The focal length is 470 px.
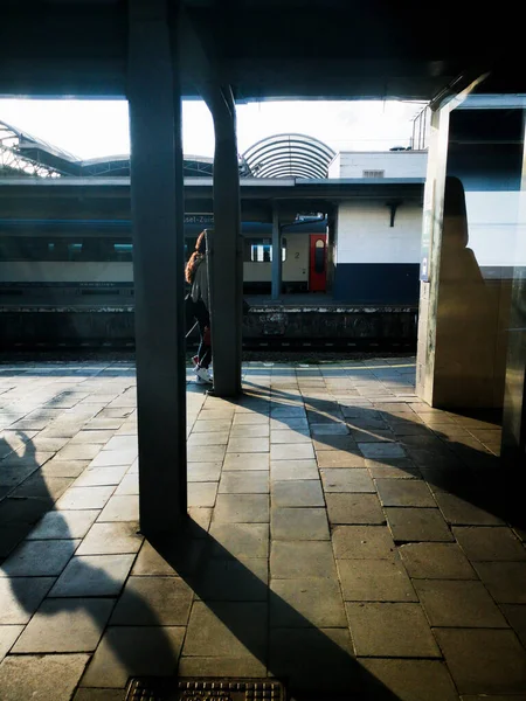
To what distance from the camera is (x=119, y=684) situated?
175 cm

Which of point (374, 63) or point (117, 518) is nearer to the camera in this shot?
point (117, 518)

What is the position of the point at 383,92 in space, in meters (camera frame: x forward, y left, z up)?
(4.96, -1.26, 2.69)

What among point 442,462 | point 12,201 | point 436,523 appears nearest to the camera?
point 436,523

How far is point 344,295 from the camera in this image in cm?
1803

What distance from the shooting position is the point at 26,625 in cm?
205

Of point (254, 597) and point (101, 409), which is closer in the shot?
point (254, 597)

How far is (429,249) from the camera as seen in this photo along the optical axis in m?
5.30

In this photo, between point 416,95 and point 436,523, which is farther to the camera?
point 416,95

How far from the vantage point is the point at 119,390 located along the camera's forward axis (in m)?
6.14

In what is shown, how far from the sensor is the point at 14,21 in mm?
3344

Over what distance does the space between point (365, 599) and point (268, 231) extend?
18464mm

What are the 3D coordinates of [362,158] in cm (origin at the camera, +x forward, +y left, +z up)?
(1827, -385, 741)

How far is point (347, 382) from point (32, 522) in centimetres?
457

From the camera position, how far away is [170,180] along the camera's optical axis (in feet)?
8.30

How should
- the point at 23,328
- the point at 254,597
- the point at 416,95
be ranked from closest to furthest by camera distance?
the point at 254,597 → the point at 416,95 → the point at 23,328

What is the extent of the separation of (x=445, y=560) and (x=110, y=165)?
23070 mm

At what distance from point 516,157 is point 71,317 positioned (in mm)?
11675

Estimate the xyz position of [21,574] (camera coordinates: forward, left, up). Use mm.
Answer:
(2424, 1234, -1144)

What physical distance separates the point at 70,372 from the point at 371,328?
28.4 feet

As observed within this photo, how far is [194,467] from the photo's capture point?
12.3 ft

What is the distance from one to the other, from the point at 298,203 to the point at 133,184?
631 inches

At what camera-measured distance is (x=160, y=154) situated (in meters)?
2.51
